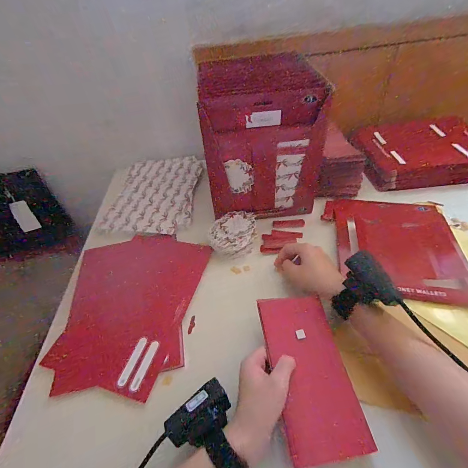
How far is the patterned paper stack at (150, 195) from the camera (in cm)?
62.9
